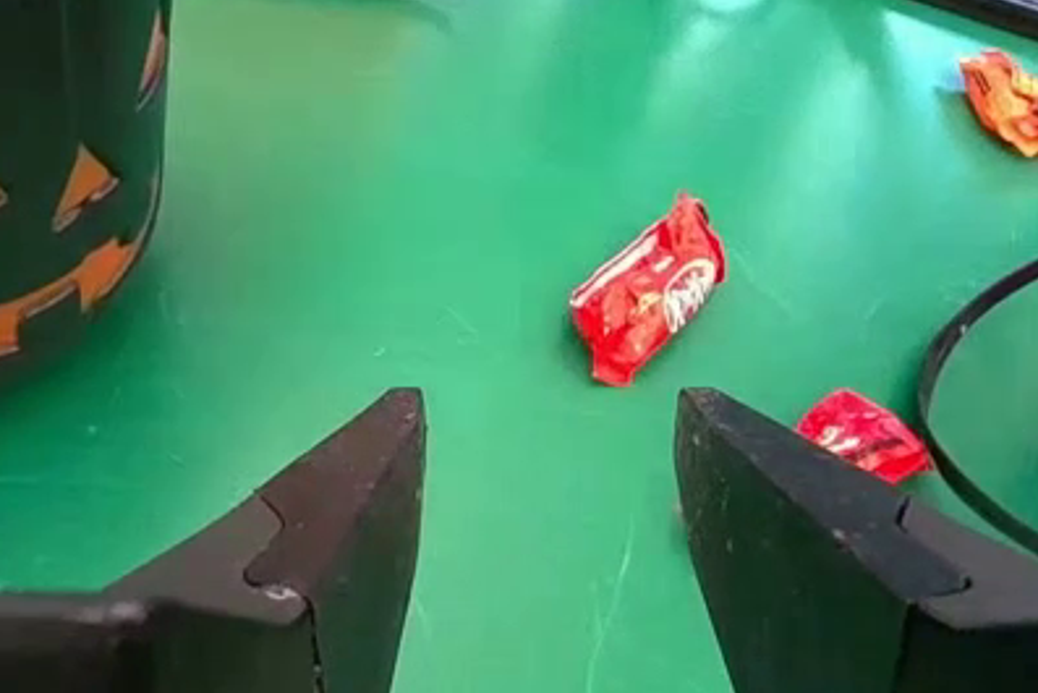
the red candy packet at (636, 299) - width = 0.034 metres
